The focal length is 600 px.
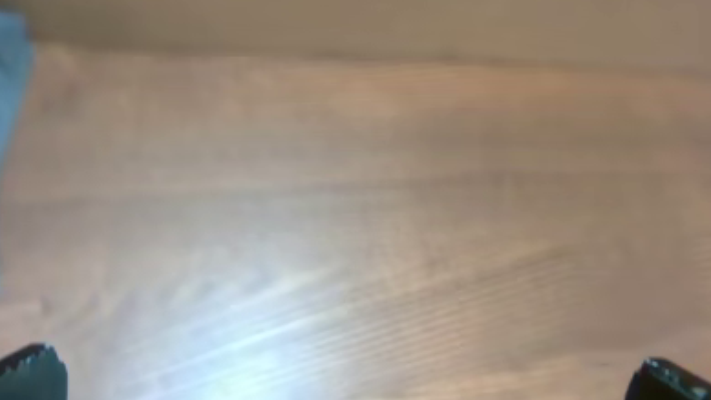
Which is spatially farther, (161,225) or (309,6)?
(309,6)

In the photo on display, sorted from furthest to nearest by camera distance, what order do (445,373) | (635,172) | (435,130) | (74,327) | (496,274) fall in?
(635,172) > (435,130) > (496,274) > (445,373) > (74,327)

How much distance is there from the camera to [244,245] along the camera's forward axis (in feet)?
1.817

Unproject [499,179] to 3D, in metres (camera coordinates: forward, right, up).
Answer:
(0.698, 0.169, 0.024)

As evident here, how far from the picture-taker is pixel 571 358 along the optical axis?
633mm

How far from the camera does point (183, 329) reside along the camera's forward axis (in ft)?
1.656

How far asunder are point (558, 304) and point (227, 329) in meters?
0.359

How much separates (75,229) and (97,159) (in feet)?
0.224

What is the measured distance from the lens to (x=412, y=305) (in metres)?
0.591

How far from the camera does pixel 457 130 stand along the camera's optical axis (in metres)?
0.705

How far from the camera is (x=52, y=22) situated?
52.5 cm

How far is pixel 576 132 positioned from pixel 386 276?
0.360 m

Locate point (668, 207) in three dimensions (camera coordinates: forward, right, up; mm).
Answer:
(785, 412, -9)

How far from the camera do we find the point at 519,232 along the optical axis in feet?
2.223

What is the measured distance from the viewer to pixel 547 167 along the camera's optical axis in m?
0.735

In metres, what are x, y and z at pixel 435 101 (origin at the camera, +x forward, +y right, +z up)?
(0.713, 0.097, 0.119)

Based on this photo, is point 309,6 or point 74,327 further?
point 309,6

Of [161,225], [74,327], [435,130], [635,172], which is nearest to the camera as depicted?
[74,327]

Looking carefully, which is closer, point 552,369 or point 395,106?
point 552,369

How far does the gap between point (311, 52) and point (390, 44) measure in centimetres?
9.2

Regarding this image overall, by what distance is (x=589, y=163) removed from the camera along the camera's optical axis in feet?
2.511

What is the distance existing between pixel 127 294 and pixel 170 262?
0.045 meters

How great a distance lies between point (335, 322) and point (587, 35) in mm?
496
